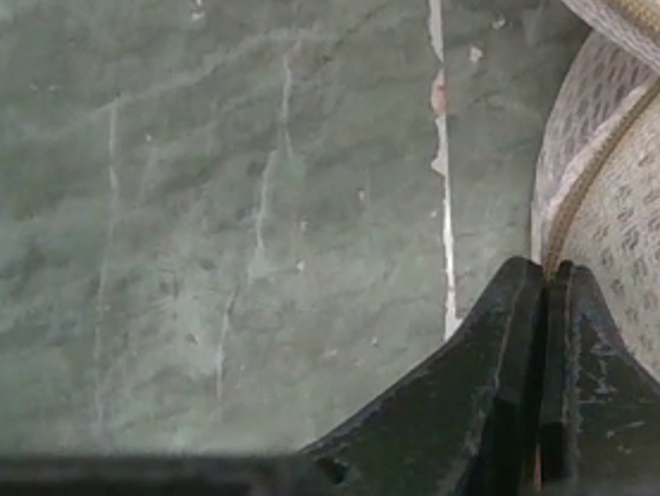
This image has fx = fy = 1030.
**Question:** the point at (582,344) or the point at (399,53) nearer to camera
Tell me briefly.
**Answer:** The point at (582,344) is in front.

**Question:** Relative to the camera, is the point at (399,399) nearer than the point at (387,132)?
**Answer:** Yes

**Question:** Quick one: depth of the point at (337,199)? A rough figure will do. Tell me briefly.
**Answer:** The point at (337,199) sits about 0.23 meters away.

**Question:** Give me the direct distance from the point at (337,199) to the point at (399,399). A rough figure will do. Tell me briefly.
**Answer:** Somewhere around 0.13 meters.

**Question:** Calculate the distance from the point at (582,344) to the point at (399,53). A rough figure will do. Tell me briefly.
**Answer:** It's about 0.13 meters.

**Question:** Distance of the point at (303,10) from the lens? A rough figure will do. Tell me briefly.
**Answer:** It's 0.22 meters away.

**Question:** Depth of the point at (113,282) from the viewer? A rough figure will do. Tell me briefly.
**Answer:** Approximately 0.22 meters.

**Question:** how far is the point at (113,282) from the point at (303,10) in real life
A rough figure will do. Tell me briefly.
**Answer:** That's roughly 0.07 meters.

